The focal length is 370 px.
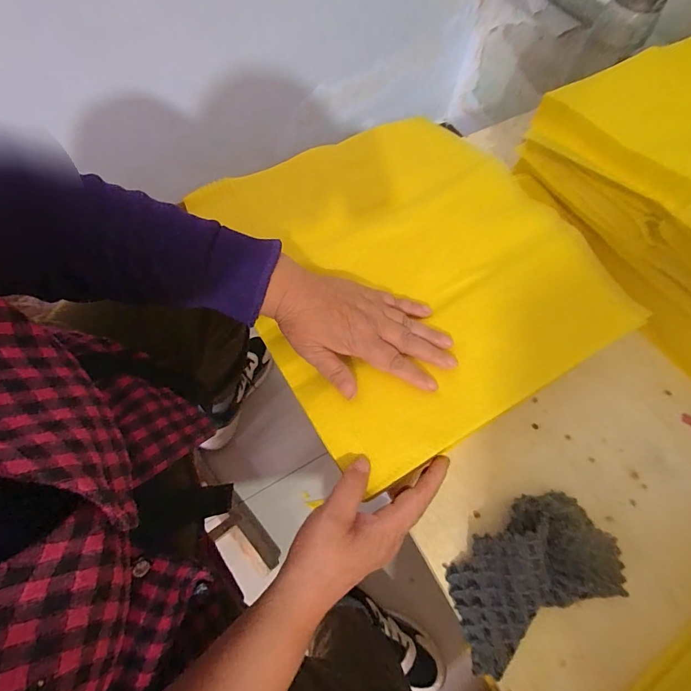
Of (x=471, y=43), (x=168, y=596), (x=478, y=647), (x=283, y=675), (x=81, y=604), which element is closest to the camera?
(x=81, y=604)

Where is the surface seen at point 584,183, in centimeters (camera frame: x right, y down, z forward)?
(27.1, -18.5, 42.6)

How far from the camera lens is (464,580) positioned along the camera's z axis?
316mm

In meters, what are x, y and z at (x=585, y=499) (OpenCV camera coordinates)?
(0.225, 0.144, 0.357)

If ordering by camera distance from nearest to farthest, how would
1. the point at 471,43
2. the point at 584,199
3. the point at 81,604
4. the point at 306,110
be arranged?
the point at 81,604
the point at 584,199
the point at 306,110
the point at 471,43

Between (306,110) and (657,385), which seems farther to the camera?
(306,110)

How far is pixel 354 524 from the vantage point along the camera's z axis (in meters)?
0.268

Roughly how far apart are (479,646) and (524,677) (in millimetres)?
43

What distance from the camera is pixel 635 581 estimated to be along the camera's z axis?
0.326 metres

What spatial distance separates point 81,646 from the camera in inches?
6.92

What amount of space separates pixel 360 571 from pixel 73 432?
0.651ft

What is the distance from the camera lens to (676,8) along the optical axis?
22.11 inches

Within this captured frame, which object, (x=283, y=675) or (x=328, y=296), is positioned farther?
(x=328, y=296)

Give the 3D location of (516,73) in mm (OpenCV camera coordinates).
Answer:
(376, -597, 819)

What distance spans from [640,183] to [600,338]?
0.167 meters

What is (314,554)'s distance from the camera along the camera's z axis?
25.2 centimetres

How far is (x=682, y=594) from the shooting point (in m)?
0.325

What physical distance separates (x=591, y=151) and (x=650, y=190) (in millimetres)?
73

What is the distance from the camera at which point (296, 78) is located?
2.381 ft

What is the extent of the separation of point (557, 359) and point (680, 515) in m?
0.192

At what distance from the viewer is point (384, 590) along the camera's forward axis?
0.702m

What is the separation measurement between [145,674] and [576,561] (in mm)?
337

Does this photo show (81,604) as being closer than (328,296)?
Yes
